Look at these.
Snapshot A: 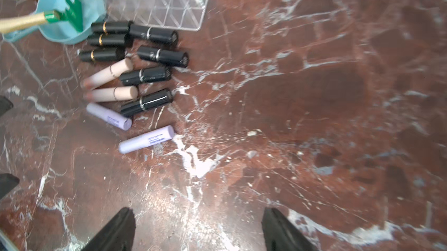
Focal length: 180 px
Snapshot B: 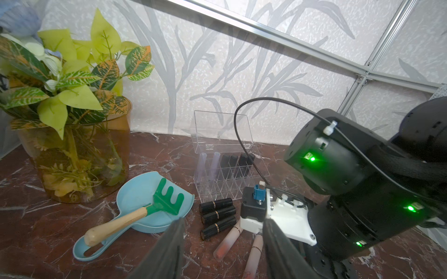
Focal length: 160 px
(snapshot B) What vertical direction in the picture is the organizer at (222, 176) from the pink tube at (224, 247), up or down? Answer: up
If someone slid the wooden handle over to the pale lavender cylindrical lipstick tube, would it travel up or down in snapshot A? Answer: down
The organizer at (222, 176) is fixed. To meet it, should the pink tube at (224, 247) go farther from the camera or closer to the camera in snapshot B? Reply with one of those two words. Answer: farther
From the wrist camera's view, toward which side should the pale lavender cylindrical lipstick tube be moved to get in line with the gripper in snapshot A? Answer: right
